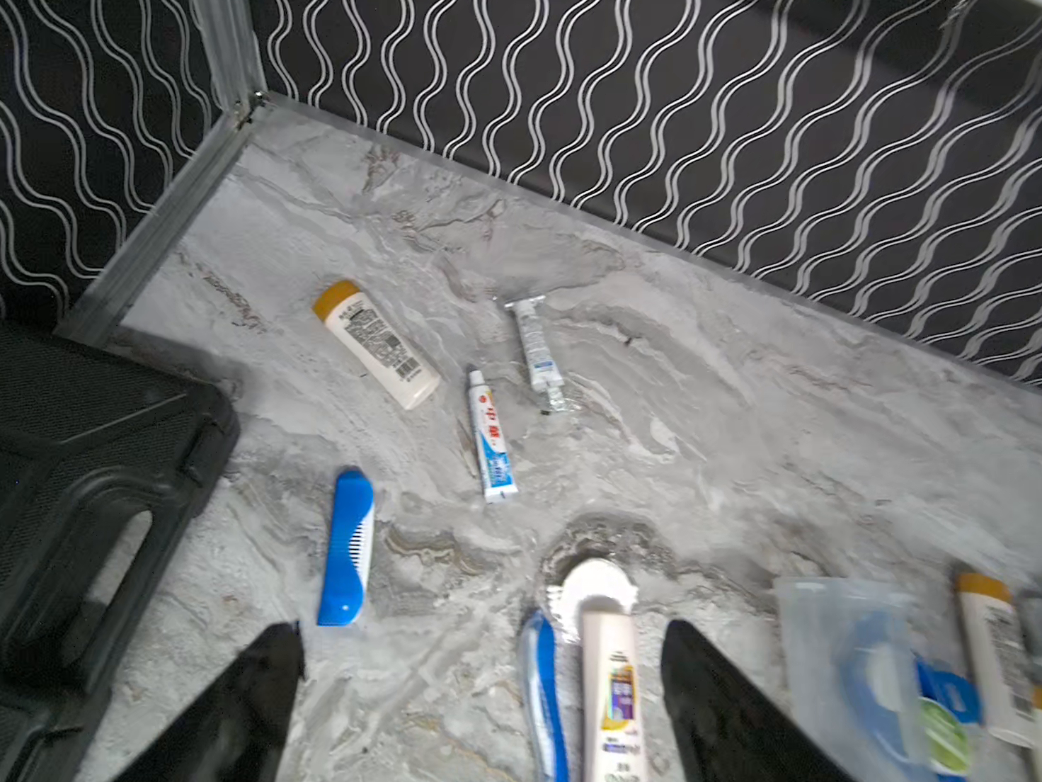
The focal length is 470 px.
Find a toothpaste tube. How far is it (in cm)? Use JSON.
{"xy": [493, 439], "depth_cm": 39.3}
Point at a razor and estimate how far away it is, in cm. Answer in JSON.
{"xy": [536, 350], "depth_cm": 43.0}
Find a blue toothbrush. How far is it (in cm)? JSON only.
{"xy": [546, 715], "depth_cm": 31.9}
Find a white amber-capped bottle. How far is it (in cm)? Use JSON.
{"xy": [614, 701], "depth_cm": 31.9}
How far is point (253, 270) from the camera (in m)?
0.418
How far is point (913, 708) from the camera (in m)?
0.380
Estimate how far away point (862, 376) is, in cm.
55.2
